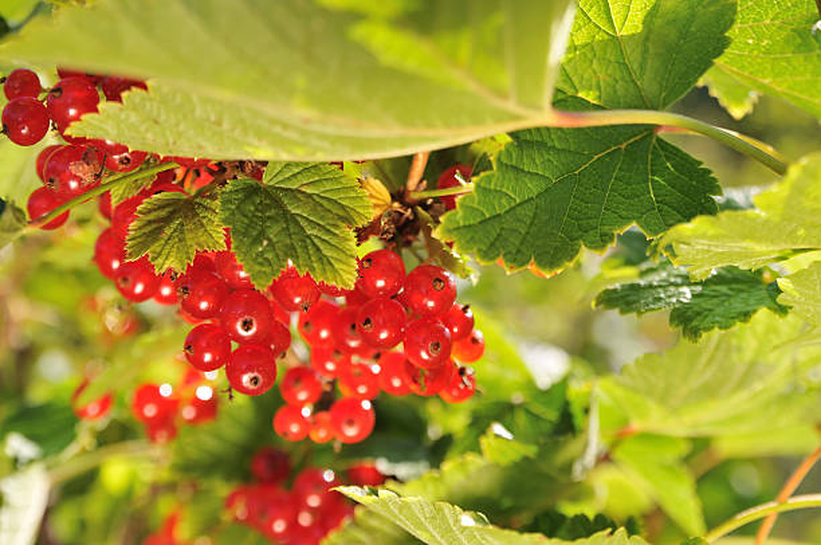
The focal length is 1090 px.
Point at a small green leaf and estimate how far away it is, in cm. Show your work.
Pixel: (695, 297)
Endpoints: (598, 295), (786, 309)
Size in pixels = √((786 − 598)² + (309 − 295)²) = 189 px
Real size ≈ 3.2 cm
Depth = focal length × real size ÷ size in pixels = 1090 × 3.2 ÷ 189 = 18.5 cm
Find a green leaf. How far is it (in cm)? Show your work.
Pixel: (577, 193)
Endpoints: (443, 223), (708, 172)
Size in pixels = √((708 − 443)² + (223 − 172)²) = 270 px
Real size ≈ 4.3 cm
Depth = focal length × real size ÷ size in pixels = 1090 × 4.3 ÷ 270 = 17.4 cm
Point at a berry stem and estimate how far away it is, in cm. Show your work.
Pixel: (99, 191)
Endpoints: (28, 223), (175, 163)
Size in pixels = √((175 − 28)² + (223 − 163)²) = 159 px
Real size ≈ 2.5 cm
Depth = focal length × real size ÷ size in pixels = 1090 × 2.5 ÷ 159 = 17.1 cm
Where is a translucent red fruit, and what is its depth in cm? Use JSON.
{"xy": [247, 317], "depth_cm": 17.3}
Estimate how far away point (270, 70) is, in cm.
13.3
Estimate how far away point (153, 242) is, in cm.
16.7
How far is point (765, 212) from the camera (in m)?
0.153
